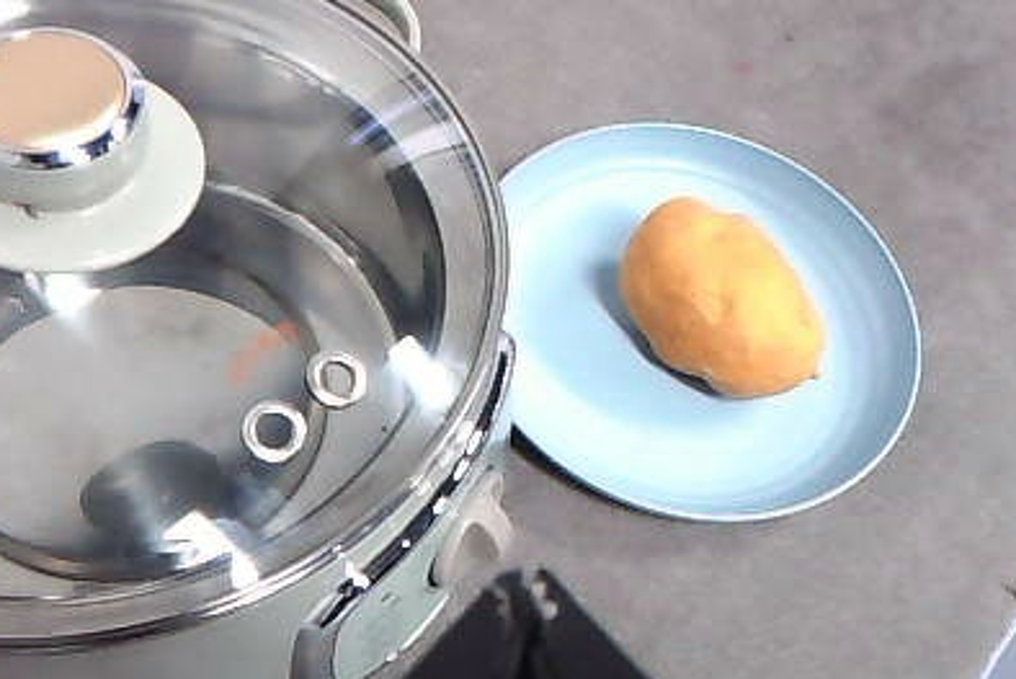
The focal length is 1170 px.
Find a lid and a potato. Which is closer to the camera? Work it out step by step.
Lid: at (68, 269), depth ≈ 30.2 cm
Potato: at (718, 295), depth ≈ 46.5 cm
Depths: 30.2 < 46.5
Answer: lid
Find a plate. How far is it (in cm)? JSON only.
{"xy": [584, 321], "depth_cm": 50.8}
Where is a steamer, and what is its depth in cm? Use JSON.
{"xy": [416, 602], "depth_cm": 36.0}
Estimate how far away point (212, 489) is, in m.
0.388
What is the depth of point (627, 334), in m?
0.508
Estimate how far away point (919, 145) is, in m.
0.598
